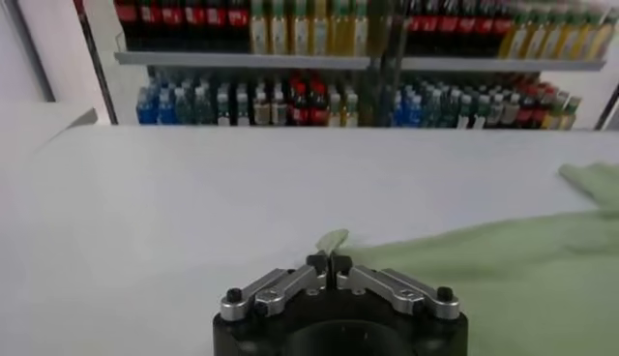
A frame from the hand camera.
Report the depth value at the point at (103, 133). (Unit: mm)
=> roughly 403 mm
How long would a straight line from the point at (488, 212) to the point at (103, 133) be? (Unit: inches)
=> roughly 18.0 in
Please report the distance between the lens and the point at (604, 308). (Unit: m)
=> roughly 0.224 m
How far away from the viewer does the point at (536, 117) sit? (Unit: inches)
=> roughly 54.1 in
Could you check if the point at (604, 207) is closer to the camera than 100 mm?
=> no
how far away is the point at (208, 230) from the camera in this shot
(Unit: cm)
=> roughly 26.9 cm
